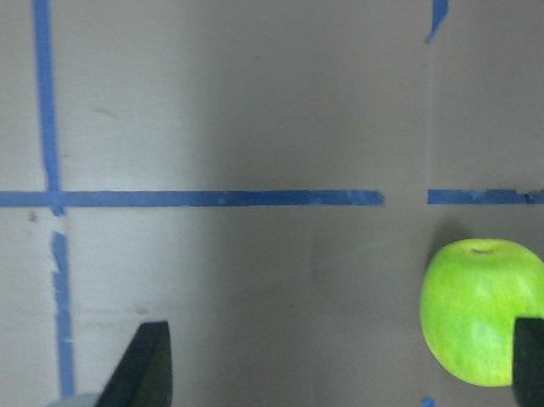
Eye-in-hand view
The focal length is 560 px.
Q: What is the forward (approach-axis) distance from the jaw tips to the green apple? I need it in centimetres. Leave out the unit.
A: 16.9
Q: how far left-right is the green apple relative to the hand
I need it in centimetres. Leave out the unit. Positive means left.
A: -9.8
